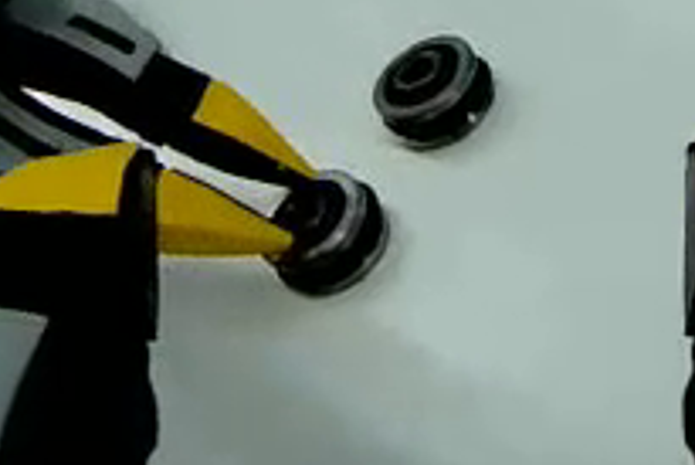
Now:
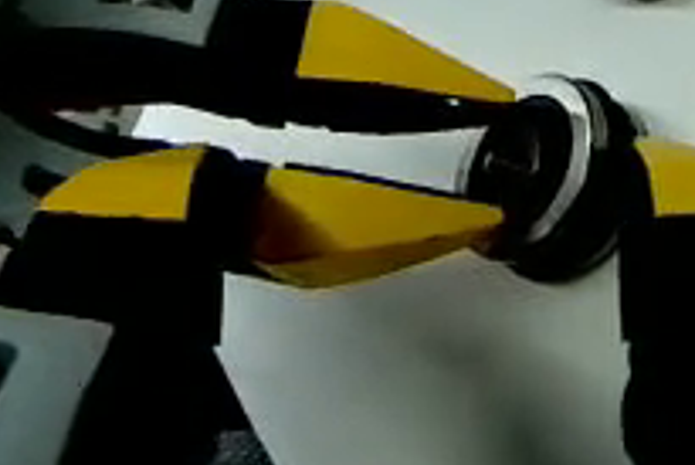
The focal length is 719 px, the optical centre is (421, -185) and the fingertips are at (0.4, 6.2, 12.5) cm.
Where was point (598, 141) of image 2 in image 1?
[358, 219]
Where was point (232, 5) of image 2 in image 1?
[158, 60]
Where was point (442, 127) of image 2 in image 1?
[266, 180]
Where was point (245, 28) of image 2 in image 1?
[161, 77]
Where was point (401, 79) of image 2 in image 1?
[254, 143]
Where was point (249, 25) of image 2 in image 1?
[164, 76]
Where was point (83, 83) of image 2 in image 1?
[45, 74]
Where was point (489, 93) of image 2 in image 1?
[302, 169]
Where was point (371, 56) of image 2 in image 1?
[239, 124]
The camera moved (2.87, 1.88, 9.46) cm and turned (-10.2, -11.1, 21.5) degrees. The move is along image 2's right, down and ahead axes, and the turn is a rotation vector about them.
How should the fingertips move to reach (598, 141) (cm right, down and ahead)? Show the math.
Same point in image 1: (358, 219)
Lens distortion: too large to triangulate
Depth ≈ 12.2 cm
Right of the camera ≈ 3.3 cm
Down from the camera ≈ 6.1 cm
From the fingertips = (right, down, depth) − fingertips = (3.3, 6.1, 12.2) − (0.4, 6.2, 12.5) = (2.9, -0.1, -0.3) cm
Between the fingers? maybe
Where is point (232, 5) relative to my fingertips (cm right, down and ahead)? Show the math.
Same point in image 1: (158, 60)
Lens distortion: large, but it has little effect on this depth
Without the rotation = (158, 60) rotated by (10.2, 11.1, -21.5) degrees = (388, -33)
Parallax in x = 388 − 232 = 156 px
Pixels from centre = 388 − 421 = -33 px
Depth = (focal length × move right − pixels from centre × move ahead) / parallax = (719 × 2.87 − (-33) × 9.46) / 156 = (2063.53 − (-312.18)) / 156 = 2375.71 / 156 = 15.2 cm
Right of the camera ≈ -4.2 cm
Down from the camera ≈ 4.2 cm
From the fingertips = (right, down, depth) − fingertips = (-4.2, 4.2, 15.2) − (0.4, 6.2, 12.5) = (-4.6, -2.0, 2.7) cm
Between the fingers? no
